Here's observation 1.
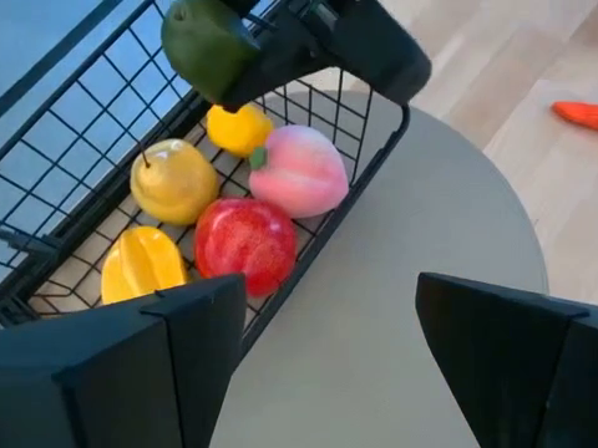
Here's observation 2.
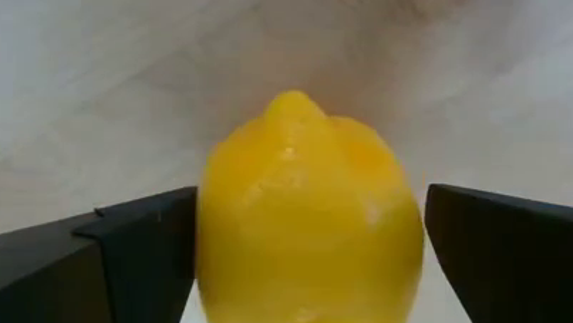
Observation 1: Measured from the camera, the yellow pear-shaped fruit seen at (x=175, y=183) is 32.4cm away.
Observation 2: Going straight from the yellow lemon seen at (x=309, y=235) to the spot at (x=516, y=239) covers 3.7cm.
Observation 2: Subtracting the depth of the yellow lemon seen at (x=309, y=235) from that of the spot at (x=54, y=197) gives 3.3cm.
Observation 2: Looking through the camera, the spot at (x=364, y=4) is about 10.3cm away.
